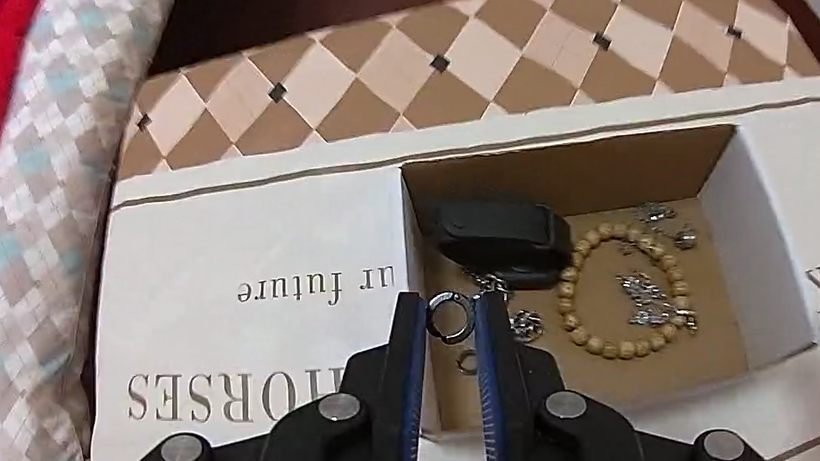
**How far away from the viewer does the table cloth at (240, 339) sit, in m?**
0.267m

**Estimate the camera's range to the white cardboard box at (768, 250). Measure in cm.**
21.3cm

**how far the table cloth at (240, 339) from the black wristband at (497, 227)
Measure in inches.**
6.3in

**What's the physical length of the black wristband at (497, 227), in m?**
0.069m

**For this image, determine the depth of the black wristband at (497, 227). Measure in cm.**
23.6cm

